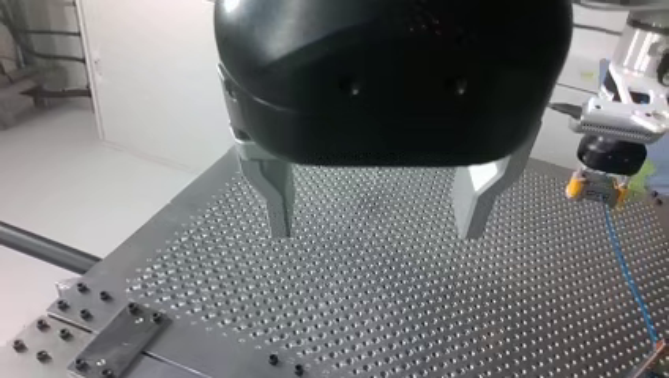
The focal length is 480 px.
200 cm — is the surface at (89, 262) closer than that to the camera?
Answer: Yep
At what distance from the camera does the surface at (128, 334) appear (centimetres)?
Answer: 51.6
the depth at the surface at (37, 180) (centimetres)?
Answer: 190.9
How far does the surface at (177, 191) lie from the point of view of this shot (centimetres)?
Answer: 198.3
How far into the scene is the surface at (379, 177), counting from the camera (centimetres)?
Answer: 86.0
